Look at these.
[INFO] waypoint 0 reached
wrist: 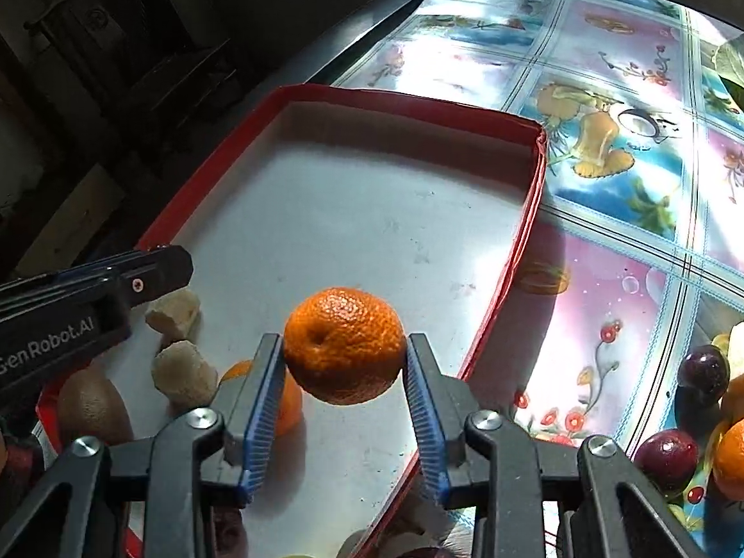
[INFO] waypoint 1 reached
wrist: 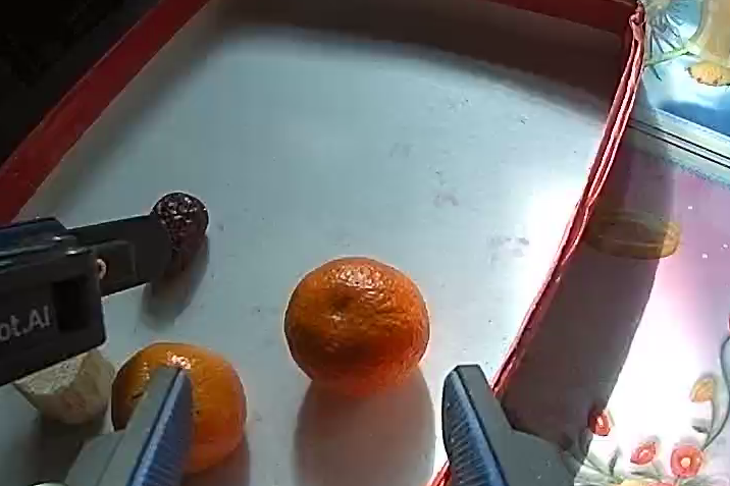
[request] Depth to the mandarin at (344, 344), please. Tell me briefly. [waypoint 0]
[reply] Roughly 109 mm.
